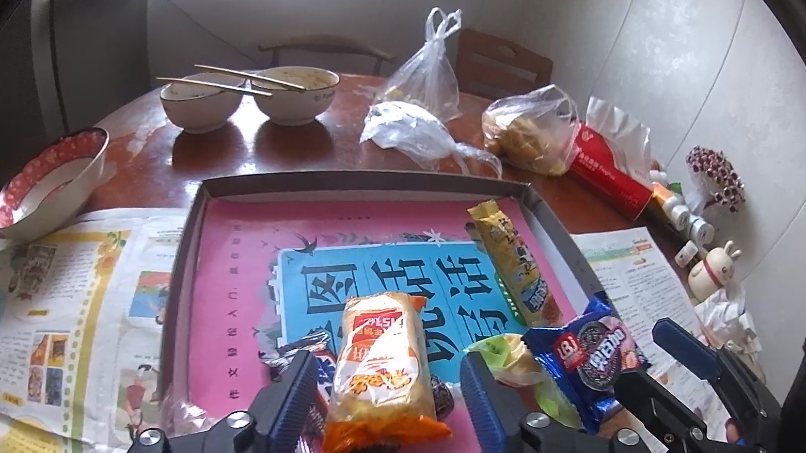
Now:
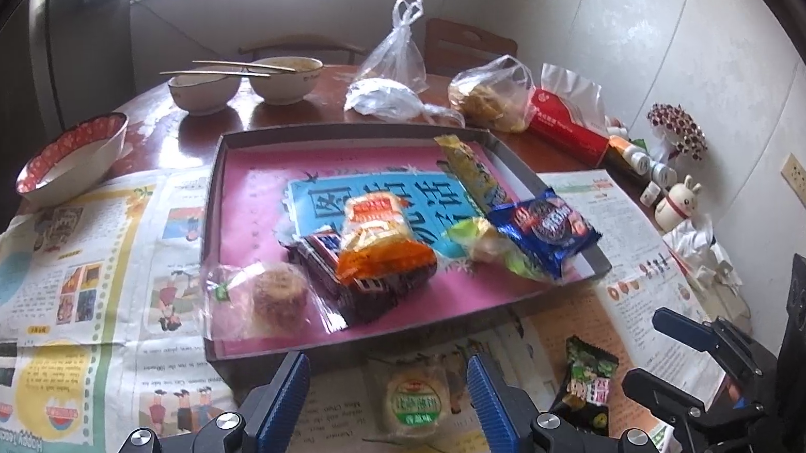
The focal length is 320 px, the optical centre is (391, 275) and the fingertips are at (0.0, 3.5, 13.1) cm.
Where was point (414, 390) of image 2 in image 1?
out of view
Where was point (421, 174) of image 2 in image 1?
[446, 245]
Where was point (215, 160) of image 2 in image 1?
[189, 213]
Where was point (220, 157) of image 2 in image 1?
[198, 210]
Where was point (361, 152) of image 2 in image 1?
[373, 208]
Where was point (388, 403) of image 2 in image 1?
out of view
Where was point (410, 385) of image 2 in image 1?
out of view
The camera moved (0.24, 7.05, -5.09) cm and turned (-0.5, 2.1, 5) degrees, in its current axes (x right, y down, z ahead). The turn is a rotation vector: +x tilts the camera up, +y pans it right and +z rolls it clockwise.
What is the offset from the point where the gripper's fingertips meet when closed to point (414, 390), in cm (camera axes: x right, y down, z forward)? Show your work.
Match in image 1: out of view, so can't triangulate
Estimated depth ≈ 15.6 cm
Right of the camera ≈ 1.2 cm
Down from the camera ≈ 5.9 cm
From the fingertips = (right, down, depth) - fingertips = (1.2, 5.9, 15.6) - (0.0, 3.5, 13.1) = (1.2, 2.4, 2.5) cm
Is that point where the fingertips would close? no
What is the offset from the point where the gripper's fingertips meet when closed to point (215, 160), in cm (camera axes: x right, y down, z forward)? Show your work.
Match in image 1: (189, 213)
Lens distortion: too large to triangulate
Estimated depth ≈ 21.9 cm
Right of the camera ≈ -14.4 cm
Down from the camera ≈ -9.4 cm
From the fingertips = (right, down, depth) - fingertips = (-14.4, -9.4, 21.9) - (0.0, 3.5, 13.1) = (-14.4, -12.9, 8.8) cm
Is that point where the fingertips would close? no
